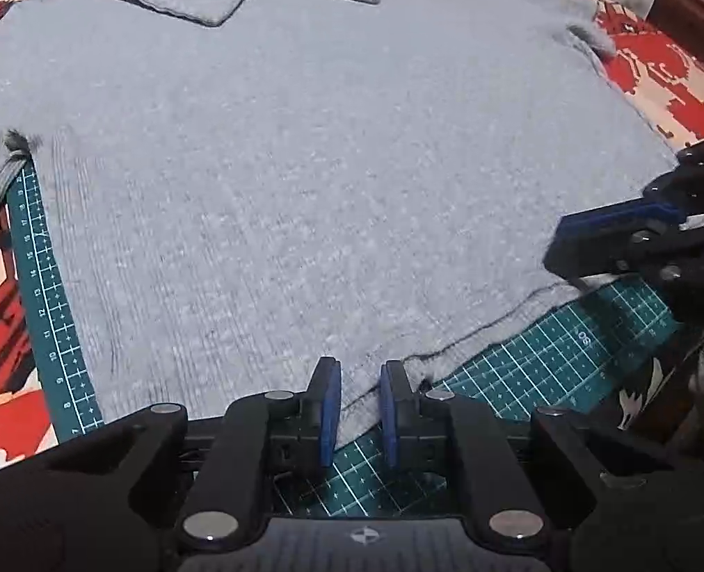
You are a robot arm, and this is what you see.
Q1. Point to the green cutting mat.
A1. 541,360

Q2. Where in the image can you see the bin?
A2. I can't tell, because I don't see any bin.

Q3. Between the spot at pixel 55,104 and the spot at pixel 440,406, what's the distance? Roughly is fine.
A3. Approximately 0.25 m.

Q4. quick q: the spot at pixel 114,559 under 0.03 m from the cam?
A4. No.

